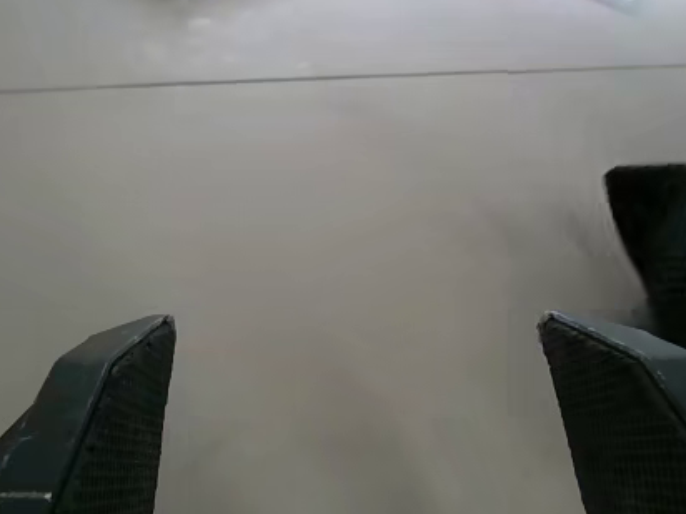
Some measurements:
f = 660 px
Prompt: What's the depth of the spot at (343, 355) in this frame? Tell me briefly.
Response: From the lens, the spot at (343, 355) is about 16.9 cm away.

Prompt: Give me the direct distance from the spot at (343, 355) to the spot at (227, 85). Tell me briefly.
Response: The distance separating the spot at (343, 355) and the spot at (227, 85) is roughly 13.5 cm.

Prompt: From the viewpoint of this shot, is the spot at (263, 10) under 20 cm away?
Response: no

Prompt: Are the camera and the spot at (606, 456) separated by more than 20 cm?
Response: no

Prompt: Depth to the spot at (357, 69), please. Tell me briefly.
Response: The spot at (357, 69) sits 29.9 cm from the camera.

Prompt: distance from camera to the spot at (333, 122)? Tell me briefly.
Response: The depth of the spot at (333, 122) is 25.9 cm.

